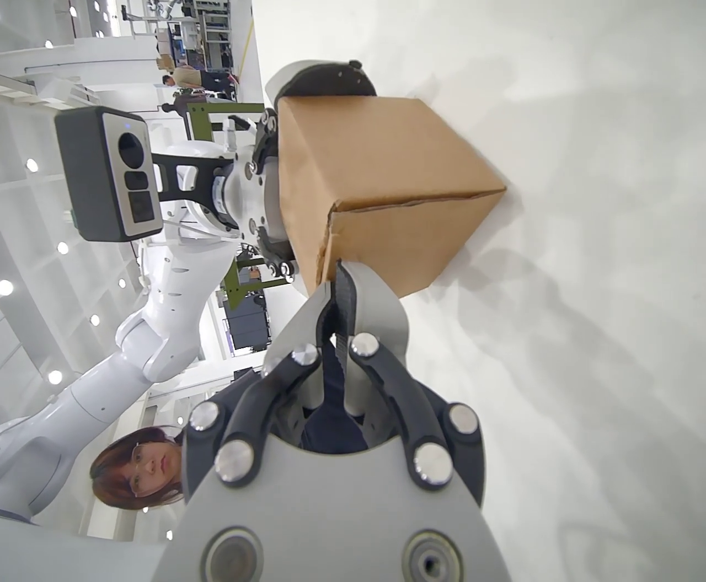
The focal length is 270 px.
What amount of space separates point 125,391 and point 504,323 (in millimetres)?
537

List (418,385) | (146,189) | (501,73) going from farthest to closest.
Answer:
1. (146,189)
2. (501,73)
3. (418,385)

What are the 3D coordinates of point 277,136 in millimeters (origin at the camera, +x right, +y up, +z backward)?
(-38, 79, -144)

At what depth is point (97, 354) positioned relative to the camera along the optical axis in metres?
4.522

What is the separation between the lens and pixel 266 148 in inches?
5.97

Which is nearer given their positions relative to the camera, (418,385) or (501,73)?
(418,385)

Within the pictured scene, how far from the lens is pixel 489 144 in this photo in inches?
4.45

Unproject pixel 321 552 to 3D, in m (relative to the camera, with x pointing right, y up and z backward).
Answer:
(-0.004, -0.050, -0.044)

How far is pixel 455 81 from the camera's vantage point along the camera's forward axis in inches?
4.76

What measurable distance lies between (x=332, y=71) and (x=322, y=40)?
0.179 metres

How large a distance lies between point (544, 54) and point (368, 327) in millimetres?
115

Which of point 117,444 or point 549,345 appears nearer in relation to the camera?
point 549,345

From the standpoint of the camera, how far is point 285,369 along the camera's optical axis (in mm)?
78

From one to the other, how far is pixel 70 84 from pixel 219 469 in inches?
271.71

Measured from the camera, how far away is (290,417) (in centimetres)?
7.9

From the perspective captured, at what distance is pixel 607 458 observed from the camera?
9.0 cm

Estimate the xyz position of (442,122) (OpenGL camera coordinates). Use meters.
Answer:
(0.050, 0.081, -0.132)

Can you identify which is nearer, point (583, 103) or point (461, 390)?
point (583, 103)

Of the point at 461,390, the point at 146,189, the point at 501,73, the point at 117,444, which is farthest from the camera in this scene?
the point at 117,444

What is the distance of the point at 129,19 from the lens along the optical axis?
4.013m

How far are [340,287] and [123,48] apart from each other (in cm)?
666.5

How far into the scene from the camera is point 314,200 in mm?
108

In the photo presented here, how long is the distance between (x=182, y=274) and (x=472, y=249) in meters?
0.329
